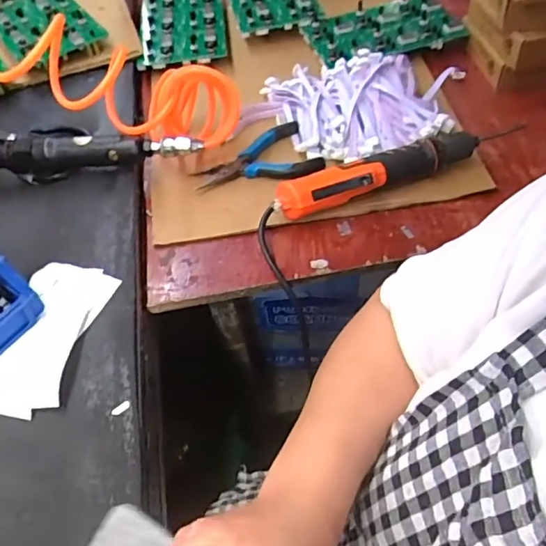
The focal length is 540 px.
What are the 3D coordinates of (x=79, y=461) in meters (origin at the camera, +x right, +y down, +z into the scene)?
(-0.154, 0.150, 0.428)

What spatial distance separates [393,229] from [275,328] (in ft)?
1.59

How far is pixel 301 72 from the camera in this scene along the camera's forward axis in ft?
2.48

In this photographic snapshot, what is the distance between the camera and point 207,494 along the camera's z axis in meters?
1.07

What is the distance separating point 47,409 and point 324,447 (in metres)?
0.26

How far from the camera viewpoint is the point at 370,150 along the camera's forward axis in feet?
2.11

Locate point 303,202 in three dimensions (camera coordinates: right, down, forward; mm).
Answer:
(32, -74, 566)

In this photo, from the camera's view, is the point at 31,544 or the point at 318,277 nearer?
the point at 31,544

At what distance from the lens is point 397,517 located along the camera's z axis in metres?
0.30

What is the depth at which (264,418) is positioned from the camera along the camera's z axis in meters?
1.09

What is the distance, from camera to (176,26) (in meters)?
0.86

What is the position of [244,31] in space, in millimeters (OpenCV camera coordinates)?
(-45, -374, 836)

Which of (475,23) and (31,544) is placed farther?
(475,23)

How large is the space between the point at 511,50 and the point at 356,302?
18.04 inches

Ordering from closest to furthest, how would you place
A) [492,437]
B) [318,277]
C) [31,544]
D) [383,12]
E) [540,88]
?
[492,437], [31,544], [318,277], [540,88], [383,12]

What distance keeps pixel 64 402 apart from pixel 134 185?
27.6 centimetres

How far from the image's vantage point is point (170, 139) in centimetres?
61.6

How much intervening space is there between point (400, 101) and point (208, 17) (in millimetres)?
386

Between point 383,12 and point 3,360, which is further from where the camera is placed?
point 383,12

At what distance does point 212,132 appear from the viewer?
655mm

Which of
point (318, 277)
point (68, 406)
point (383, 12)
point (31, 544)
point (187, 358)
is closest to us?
point (31, 544)

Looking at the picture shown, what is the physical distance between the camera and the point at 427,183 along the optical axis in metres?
0.62

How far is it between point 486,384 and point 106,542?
0.23 m
